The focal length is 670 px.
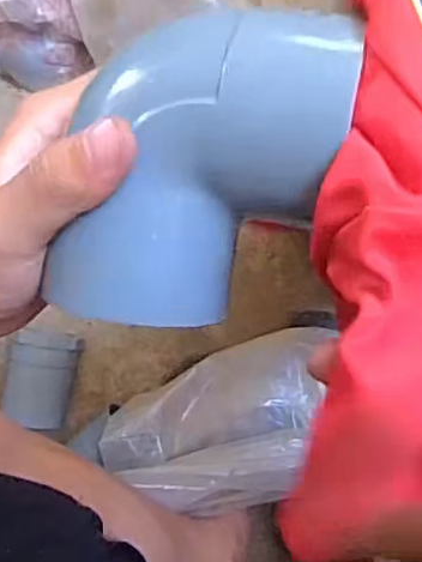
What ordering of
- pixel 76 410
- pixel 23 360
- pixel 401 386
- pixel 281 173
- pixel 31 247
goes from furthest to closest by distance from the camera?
1. pixel 76 410
2. pixel 23 360
3. pixel 31 247
4. pixel 281 173
5. pixel 401 386

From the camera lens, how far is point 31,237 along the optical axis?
0.722 ft

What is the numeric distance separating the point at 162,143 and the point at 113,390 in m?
0.57

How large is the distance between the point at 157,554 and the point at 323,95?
39.1cm

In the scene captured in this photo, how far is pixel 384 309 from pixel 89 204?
9.4 centimetres

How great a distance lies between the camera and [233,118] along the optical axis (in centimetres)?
19.9

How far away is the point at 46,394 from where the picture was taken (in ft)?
2.26

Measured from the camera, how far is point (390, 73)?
0.18 meters

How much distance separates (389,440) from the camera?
0.569 feet

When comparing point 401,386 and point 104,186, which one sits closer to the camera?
point 401,386

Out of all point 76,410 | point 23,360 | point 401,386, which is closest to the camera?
point 401,386

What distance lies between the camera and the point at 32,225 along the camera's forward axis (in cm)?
21.7

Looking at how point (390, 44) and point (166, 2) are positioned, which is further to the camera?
point (166, 2)

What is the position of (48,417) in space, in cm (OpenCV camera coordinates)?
(-16.4, 13.9, 69.1)

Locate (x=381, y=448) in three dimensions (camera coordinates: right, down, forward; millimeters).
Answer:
(45, 45, 175)

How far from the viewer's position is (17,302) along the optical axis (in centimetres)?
24.0

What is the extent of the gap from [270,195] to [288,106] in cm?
2.6

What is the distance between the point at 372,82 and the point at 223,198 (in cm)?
5.8

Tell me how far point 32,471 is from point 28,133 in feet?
0.67

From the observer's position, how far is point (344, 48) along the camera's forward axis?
190mm

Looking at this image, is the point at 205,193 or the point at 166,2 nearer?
the point at 205,193

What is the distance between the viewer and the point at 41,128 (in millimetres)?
249

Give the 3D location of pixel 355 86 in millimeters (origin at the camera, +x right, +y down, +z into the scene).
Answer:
(40, -54, 188)
